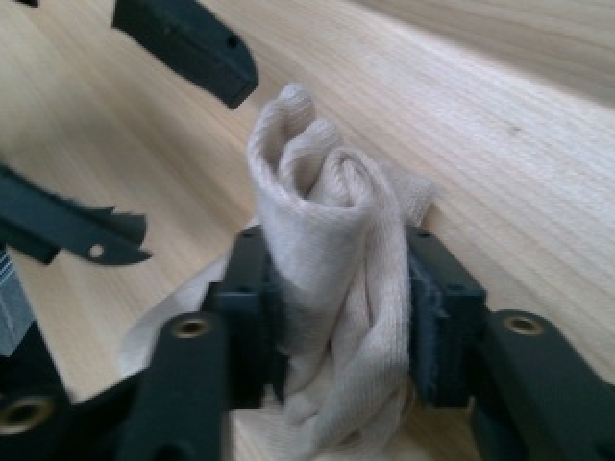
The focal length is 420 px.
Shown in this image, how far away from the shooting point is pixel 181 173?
160 mm

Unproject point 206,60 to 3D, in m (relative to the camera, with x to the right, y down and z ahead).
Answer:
(-0.026, -0.044, 0.108)

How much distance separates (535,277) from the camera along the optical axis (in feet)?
0.33

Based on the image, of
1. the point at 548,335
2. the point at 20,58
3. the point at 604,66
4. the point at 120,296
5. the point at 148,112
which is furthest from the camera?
the point at 20,58

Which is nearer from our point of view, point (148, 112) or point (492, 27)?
point (492, 27)

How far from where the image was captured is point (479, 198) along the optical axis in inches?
4.38

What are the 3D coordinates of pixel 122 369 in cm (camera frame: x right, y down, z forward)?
(-5.2, 3.9, 11.5)

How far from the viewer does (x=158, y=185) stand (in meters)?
0.16

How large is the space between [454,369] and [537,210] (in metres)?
0.06

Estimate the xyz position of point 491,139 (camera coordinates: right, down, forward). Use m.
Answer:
(0.050, -0.025, 0.115)

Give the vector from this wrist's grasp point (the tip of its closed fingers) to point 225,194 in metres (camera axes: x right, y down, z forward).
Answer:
(-0.035, -0.019, 0.035)

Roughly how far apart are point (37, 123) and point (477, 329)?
23.8 cm

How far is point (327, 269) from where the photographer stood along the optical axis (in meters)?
0.07

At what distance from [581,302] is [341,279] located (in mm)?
59

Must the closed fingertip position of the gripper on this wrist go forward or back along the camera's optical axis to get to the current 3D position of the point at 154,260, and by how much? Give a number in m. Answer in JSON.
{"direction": "forward", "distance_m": 0.039}

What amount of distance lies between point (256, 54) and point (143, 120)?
58 millimetres

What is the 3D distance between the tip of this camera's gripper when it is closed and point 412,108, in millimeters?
53

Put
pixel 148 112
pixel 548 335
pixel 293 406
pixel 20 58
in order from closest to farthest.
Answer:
1. pixel 548 335
2. pixel 293 406
3. pixel 148 112
4. pixel 20 58

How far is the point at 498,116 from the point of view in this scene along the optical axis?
11.6cm

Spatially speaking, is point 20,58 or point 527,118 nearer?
point 527,118

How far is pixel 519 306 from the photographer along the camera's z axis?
99mm

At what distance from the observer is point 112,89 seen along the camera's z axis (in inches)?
7.80

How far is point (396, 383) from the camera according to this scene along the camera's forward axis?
0.247 ft

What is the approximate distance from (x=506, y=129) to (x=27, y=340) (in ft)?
1.07

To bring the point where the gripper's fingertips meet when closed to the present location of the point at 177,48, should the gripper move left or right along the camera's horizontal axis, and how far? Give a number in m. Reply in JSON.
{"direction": "left", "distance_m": 0.040}

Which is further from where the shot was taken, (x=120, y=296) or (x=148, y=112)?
(x=148, y=112)

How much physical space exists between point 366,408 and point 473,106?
0.09 m
